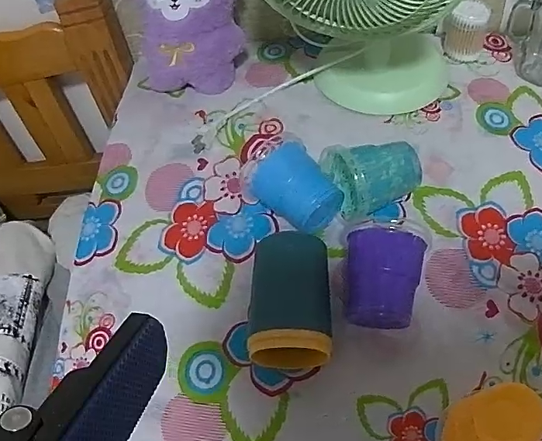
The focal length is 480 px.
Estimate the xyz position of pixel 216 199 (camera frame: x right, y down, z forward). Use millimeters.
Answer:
(-58, -21, 507)

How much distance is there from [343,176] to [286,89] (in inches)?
8.30

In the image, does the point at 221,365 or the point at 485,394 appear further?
the point at 221,365

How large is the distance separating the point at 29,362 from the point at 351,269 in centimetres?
46.3

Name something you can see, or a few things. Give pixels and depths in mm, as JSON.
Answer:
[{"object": "turquoise cup", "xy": [374, 175], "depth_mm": 421}, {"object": "blue cup", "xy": [296, 184], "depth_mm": 434}, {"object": "dark teal cup", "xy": [290, 300], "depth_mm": 371}, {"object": "small swab jar", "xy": [469, 29], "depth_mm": 542}, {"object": "purple plush toy", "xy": [190, 9], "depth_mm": 524}, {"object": "orange cup", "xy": [491, 427], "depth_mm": 265}]

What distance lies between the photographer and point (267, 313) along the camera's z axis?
0.368 m

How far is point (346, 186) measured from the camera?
433 mm

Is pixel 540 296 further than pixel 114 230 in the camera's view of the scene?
No

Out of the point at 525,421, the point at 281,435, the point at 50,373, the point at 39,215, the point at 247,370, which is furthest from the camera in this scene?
the point at 39,215

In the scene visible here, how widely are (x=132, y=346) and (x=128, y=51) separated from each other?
0.647 m

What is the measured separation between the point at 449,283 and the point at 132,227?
1.076 ft

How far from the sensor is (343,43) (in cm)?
58.7

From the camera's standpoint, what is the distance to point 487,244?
0.427 m

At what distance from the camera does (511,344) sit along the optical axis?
0.368m

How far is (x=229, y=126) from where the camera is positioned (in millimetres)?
567

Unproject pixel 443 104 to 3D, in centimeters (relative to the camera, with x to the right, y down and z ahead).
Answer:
(20.8, -14.1, 54.1)

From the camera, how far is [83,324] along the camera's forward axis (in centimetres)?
44.4

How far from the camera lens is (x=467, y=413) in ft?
0.924
